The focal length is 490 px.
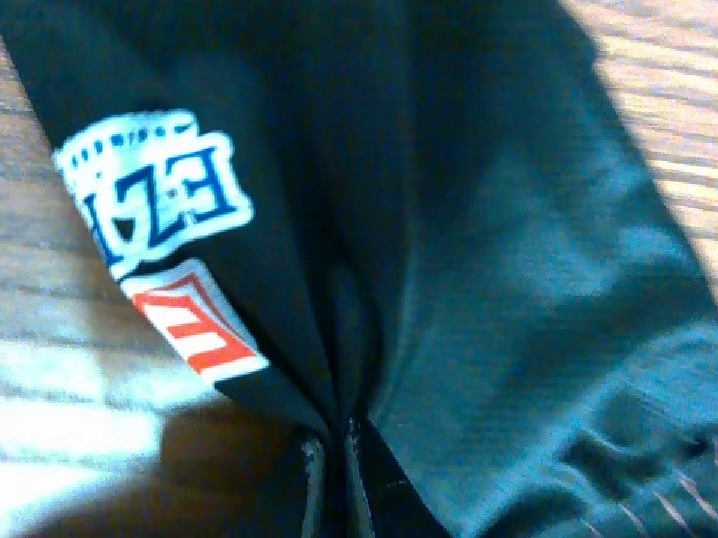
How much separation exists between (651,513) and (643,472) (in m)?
0.014

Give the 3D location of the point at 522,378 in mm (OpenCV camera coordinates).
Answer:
(42, 28, 128)

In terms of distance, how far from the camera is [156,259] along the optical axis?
92 mm

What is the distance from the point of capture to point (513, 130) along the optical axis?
113 millimetres

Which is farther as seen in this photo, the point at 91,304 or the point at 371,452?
the point at 91,304

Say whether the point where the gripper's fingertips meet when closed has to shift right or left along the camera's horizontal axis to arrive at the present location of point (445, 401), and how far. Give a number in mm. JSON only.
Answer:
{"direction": "right", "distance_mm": 27}

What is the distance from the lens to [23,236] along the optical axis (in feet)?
0.298

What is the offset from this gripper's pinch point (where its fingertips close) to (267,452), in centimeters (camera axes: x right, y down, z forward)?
(-1.6, 1.0, 2.1)

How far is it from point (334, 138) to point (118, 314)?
0.058 meters

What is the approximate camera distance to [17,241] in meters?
0.091

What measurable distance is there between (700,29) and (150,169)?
0.133 m

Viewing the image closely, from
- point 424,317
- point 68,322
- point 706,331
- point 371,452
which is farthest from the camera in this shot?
point 706,331

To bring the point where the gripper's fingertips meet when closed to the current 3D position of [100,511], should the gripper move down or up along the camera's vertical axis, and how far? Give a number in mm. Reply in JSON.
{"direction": "down", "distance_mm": 22}

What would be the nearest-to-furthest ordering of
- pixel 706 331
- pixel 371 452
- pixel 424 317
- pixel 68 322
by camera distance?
1. pixel 371 452
2. pixel 68 322
3. pixel 424 317
4. pixel 706 331

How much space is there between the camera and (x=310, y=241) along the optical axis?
0.341ft

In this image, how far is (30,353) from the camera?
0.096 meters

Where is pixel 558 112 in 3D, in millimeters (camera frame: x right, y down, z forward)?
(46, -36, 115)

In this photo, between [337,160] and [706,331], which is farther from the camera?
[706,331]

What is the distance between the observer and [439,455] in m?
0.123

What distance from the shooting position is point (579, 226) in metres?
0.124

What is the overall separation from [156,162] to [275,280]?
0.107 feet

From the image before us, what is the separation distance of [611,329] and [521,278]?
3.1 centimetres

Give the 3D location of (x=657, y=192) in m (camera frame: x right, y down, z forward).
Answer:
(0.077, -0.020, 0.129)

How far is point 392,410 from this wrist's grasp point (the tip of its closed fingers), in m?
0.027

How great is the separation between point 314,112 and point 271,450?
0.258ft

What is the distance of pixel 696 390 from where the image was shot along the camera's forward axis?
0.475 ft

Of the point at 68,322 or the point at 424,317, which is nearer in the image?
the point at 68,322
